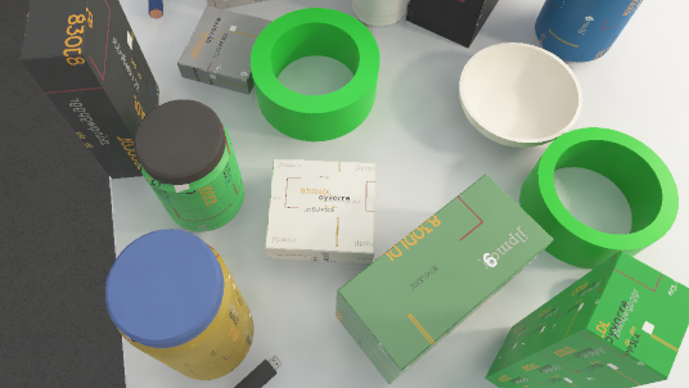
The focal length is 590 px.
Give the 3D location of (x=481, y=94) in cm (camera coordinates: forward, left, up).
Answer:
(52.6, -12.1, 8.9)

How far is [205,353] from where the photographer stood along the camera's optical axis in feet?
1.127

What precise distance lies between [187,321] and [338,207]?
180 millimetres

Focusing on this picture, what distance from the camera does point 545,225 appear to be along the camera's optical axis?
1.489 ft

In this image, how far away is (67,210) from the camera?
138.2 cm

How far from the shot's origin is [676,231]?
0.486m

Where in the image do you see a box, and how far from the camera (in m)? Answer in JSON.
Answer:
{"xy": [88, 57], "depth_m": 0.344}

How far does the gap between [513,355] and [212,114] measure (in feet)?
0.819

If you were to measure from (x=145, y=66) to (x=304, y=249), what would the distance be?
0.686 ft

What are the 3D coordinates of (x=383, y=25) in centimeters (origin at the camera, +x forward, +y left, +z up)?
(55.4, -3.7, 16.2)

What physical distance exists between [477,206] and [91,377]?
1108 millimetres

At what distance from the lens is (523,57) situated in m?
0.518

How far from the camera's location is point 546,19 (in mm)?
528

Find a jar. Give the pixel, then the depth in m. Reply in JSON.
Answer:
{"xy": [179, 305], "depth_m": 0.308}

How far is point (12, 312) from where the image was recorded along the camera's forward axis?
1.283 m

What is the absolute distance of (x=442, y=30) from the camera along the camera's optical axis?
1.801 feet
